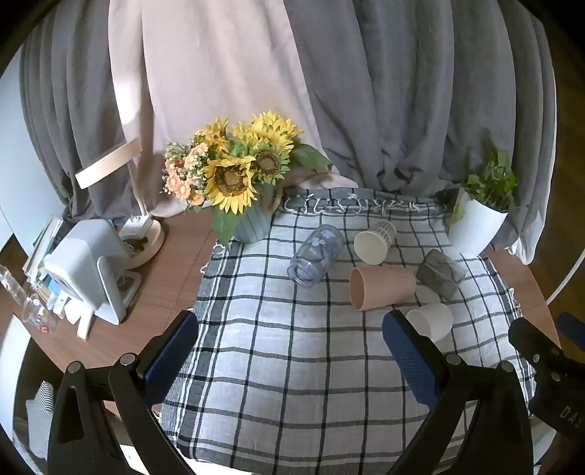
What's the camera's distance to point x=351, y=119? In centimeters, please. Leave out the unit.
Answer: 43.0
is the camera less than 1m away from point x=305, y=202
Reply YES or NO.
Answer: YES
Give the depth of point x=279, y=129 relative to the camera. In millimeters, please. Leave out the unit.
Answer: 381
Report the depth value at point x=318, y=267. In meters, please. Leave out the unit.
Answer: 0.389
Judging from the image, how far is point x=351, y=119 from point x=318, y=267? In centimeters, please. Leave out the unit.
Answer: 33.6
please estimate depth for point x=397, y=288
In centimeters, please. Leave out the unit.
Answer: 33.8
